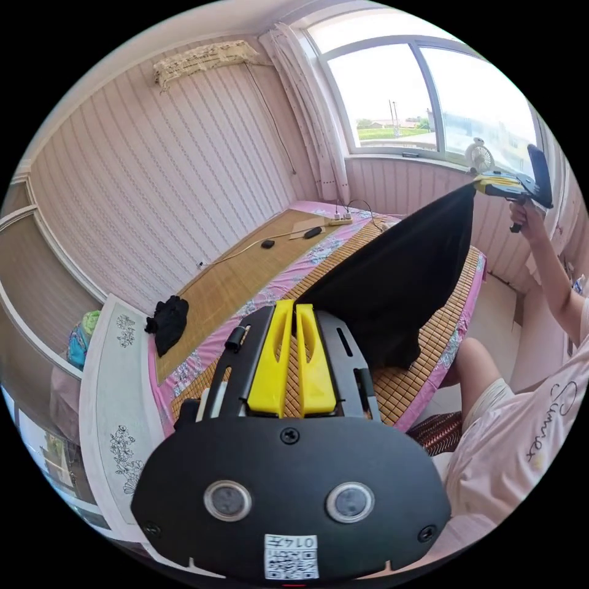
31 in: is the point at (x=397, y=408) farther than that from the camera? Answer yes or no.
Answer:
No
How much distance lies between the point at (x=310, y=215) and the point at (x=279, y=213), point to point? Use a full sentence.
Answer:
The 3D distance between the point at (x=310, y=215) and the point at (x=279, y=213) comes to 516 mm.
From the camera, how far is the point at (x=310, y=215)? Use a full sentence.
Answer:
The range from the camera to the point at (x=310, y=215) is 1637 mm.
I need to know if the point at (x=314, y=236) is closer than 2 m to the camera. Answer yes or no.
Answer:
Yes
